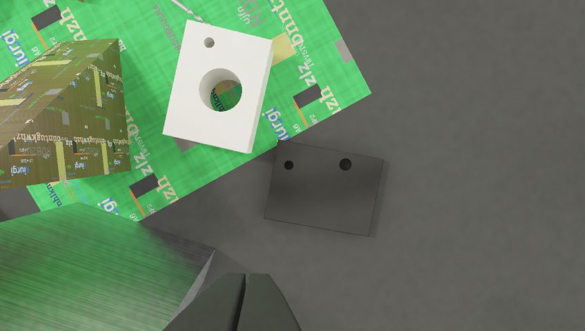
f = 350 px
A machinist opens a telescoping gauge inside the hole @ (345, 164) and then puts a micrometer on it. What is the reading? 10 mm
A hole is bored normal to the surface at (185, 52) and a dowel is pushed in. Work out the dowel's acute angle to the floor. 90°
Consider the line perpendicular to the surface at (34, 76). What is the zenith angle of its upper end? 56°
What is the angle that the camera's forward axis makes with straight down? 3°
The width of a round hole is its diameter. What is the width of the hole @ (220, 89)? 31 mm
